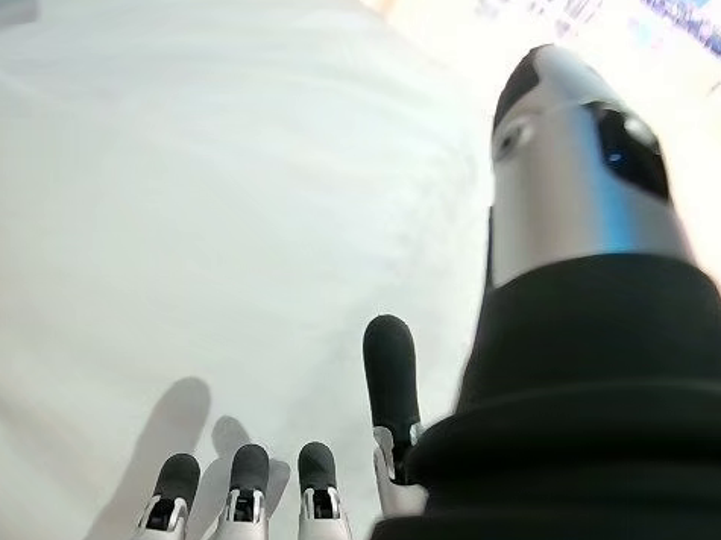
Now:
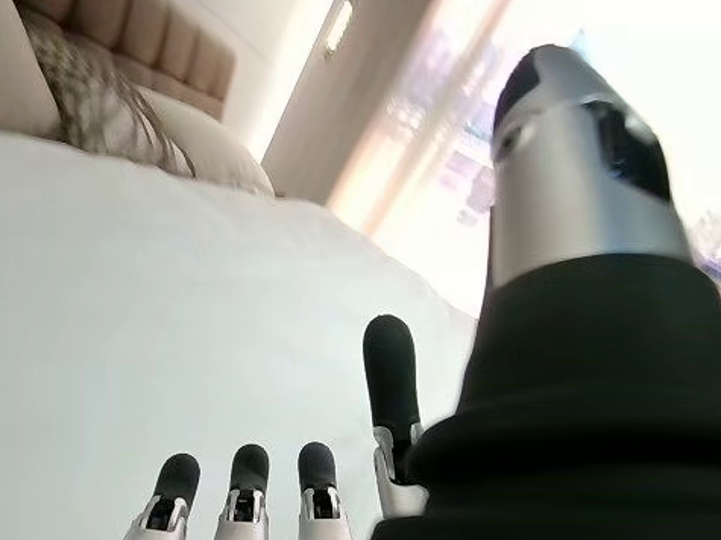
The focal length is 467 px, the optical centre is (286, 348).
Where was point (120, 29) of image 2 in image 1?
out of view
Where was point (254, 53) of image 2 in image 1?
out of view
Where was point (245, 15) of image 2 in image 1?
out of view
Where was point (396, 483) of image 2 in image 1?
on the gripper
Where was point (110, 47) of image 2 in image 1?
out of view
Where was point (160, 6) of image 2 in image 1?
out of view
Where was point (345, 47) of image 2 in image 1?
out of view
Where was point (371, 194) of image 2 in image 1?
out of view
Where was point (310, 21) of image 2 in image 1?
out of view
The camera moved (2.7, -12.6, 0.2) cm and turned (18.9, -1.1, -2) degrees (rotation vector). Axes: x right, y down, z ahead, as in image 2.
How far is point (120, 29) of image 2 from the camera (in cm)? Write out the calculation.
In image 1: out of view, so can't triangulate
Estimated depth ≈ 136.0 cm
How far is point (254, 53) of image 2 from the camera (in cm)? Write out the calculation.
In image 1: out of view, so can't triangulate
Estimated depth ≈ 231.8 cm
